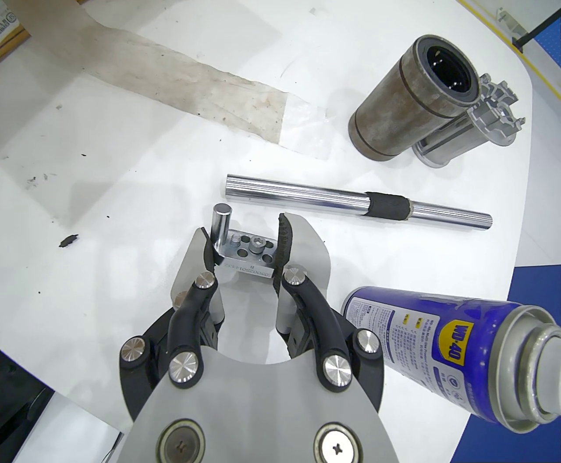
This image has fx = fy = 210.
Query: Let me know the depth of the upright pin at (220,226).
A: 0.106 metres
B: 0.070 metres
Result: A
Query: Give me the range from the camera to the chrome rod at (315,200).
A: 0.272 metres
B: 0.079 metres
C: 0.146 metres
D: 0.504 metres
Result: C
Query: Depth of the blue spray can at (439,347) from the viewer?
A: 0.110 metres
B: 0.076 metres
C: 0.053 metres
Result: B
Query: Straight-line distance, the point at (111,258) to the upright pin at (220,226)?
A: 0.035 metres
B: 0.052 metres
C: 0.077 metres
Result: C
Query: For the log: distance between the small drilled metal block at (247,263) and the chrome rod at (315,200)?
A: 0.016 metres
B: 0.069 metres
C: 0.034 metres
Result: B
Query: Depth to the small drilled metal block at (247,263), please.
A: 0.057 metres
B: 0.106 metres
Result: B
